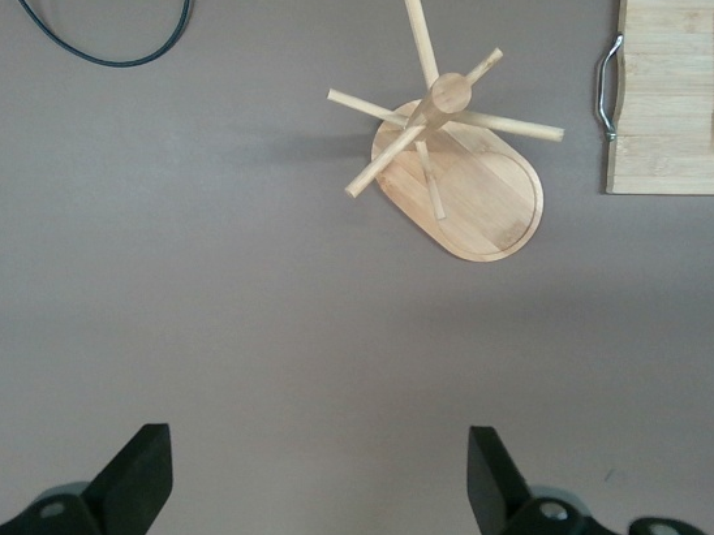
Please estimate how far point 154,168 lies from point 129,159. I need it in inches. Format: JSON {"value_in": 1.2}
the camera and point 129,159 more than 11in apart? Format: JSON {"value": true}
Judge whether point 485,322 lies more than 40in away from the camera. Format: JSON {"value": false}
